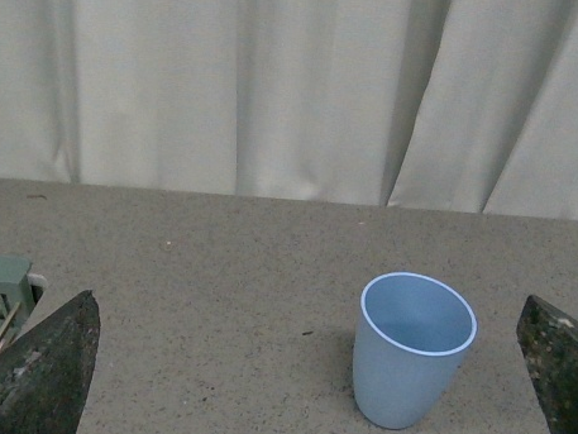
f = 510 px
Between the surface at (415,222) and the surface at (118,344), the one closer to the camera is the surface at (118,344).
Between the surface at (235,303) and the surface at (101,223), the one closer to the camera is the surface at (235,303).
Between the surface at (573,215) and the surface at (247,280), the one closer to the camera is the surface at (247,280).
